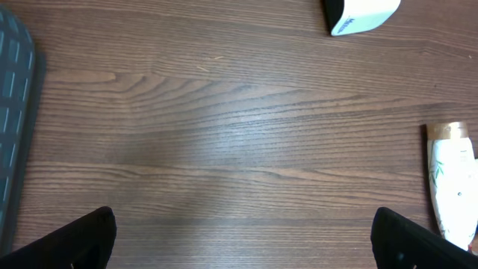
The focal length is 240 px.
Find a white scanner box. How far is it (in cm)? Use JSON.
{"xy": [361, 13], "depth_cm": 33.1}
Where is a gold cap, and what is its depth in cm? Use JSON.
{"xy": [447, 131], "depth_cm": 35.7}
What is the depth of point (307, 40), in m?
0.37
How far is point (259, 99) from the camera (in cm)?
35.4
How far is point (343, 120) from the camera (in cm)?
37.4
